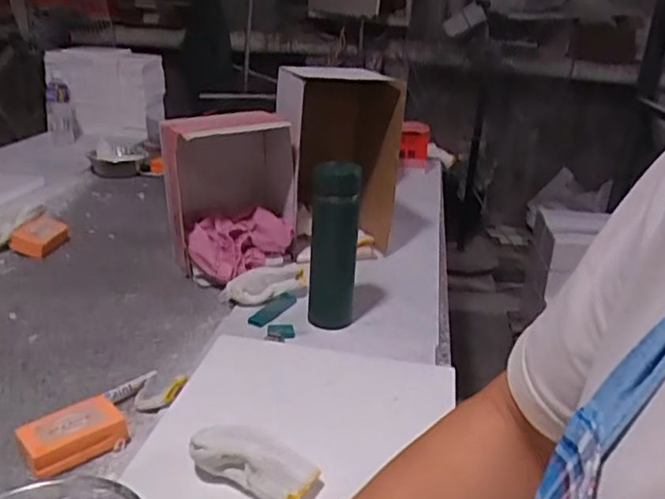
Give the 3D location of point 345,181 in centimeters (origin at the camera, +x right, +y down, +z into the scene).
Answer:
(1.7, -8.6, 79.9)

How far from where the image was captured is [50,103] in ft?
5.418

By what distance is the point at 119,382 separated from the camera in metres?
0.749

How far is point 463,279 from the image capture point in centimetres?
277.6

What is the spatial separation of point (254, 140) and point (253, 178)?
0.569 feet

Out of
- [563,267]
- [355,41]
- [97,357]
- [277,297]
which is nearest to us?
[97,357]

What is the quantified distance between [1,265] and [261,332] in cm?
49.4

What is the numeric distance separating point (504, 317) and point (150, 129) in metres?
1.333

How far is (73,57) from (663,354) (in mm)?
1878

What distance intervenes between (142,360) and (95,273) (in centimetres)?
26.9

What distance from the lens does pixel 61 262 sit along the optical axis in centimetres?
105.2

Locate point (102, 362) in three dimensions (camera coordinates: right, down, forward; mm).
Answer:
(-288, 142, 783)

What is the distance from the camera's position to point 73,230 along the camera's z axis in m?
1.160

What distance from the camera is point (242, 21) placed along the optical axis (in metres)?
2.735

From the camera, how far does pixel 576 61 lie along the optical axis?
2680 mm

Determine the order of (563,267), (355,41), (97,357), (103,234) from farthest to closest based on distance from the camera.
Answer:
(355,41), (563,267), (103,234), (97,357)

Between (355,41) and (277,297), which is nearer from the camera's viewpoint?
(277,297)

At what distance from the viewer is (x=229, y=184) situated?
1.148 m

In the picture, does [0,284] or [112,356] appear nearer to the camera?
[112,356]

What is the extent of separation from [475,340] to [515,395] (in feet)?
5.888

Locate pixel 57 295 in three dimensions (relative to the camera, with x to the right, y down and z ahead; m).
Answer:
(-0.412, 0.069, 0.937)

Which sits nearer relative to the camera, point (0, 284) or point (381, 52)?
point (0, 284)

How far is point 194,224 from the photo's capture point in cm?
104.0
